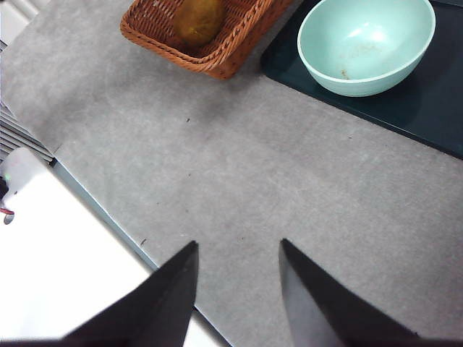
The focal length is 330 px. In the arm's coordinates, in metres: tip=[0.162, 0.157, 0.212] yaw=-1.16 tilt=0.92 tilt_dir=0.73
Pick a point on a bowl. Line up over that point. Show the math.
Bowl: at (359, 46)
Going straight down, the gripper lands at: (321, 304)
Gap right in the picture ≈ 0.074 m
Gap up in the picture ≈ 0.260 m
Picture right, in the arm's axes = (cos(yaw), sin(yaw)) = (cos(-1.16), sin(-1.16)) = (0.399, -0.917)
Picture up, in the arm's axes = (-sin(yaw), cos(yaw)) = (0.917, 0.399)
Move = gap right × picture right + gap up × picture up = 0.074 × (0.399, -0.917) + 0.260 × (0.917, 0.399) = (0.268, 0.036) m
Goal = tip + move = (0.162, 0.157) + (0.268, 0.036) = (0.430, 0.193) m
Distance to move = √(0.268² + 0.036²) = 0.270 m
Lined up before moving (within 0.02 m)? 0.270 ≥ 0.02, so no
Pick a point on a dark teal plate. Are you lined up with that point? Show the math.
Dark teal plate: at (422, 108)
Going straight down, the gripper lands at: (321, 304)
Gap right in the picture ≈ 0.115 m
Gap up in the picture ≈ 0.169 m
Picture right, in the arm's axes = (cos(yaw), sin(yaw)) = (cos(-1.16), sin(-1.16)) = (0.399, -0.917)
Picture up, in the arm's axes = (-sin(yaw), cos(yaw)) = (0.917, 0.399)
Move = gap right × picture right + gap up × picture up = 0.115 × (0.399, -0.917) + 0.169 × (0.917, 0.399) = (0.201, -0.038) m
Goal = tip + move = (0.162, 0.157) + (0.201, -0.038) = (0.363, 0.119) m
Distance to move = √(0.201² + (-0.038)²) = 0.205 m
Lined up (within 0.02 m)? 0.205 ≥ 0.02, so no
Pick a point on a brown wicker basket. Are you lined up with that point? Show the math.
Brown wicker basket: at (147, 24)
Going straight down, the gripper lands at: (321, 304)
Gap right in the picture ≈ -0.189 m
Gap up in the picture ≈ 0.364 m
Picture right, in the arm's axes = (cos(yaw), sin(yaw)) = (cos(-1.16), sin(-1.16)) = (0.399, -0.917)
Picture up, in the arm's axes = (-sin(yaw), cos(yaw)) = (0.917, 0.399)
Move = gap right × picture right + gap up × picture up = -0.189 × (0.399, -0.917) + 0.364 × (0.917, 0.399) = (0.258, 0.319) m
Goal = tip + move = (0.162, 0.157) + (0.258, 0.319) = (0.420, 0.476) m
Distance to move = √(0.258² + 0.319²) = 0.410 m
Lined up (within 0.02 m)? 0.410 ≥ 0.02, so no
